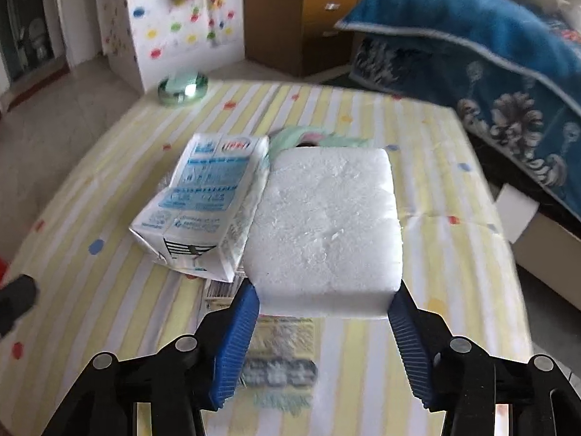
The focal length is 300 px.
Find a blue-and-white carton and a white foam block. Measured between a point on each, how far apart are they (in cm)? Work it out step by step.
Blue-and-white carton: at (206, 204), depth ≈ 17.1 cm
White foam block: at (326, 228), depth ≈ 12.5 cm
Difference across the image ≈ 7.4 cm
Depth difference = 17.1 - 12.5 = 4.6 cm
Distance = sqrt(difference across the image^2 + depth difference^2) = sqrt(7.4^2 + 4.6^2) = 8.7 cm
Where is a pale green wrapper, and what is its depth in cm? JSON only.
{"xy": [300, 136], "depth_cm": 27.6}
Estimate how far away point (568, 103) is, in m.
0.282
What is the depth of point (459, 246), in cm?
21.3
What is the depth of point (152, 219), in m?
0.159
